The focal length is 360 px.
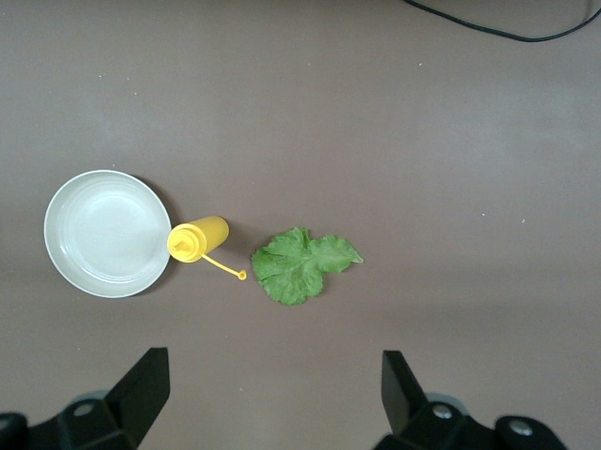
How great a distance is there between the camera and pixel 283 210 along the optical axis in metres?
0.567

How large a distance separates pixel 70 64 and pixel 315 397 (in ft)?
2.142

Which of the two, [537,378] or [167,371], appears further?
[537,378]

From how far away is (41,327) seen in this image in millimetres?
599

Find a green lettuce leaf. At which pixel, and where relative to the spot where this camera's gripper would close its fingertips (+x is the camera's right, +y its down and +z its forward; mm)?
(301,264), offset (9, 0, 399)

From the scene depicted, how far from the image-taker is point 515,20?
1.728 ft

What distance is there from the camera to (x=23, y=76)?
1.802 feet

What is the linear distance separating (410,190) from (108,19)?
1.715 feet

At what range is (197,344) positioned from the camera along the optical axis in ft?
1.961

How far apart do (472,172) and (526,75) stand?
0.525 feet

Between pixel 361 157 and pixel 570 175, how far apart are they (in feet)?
1.059

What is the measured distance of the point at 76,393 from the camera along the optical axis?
2.009 ft

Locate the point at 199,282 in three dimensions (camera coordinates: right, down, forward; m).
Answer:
(-0.166, 0.091, 0.585)

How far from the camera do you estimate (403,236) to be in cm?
56.8

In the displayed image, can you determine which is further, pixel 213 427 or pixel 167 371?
pixel 213 427

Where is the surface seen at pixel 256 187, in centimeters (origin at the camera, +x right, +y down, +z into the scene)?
(-7.1, -6.0, 56.4)

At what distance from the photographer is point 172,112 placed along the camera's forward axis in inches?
21.72

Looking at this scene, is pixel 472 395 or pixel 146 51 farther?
pixel 472 395
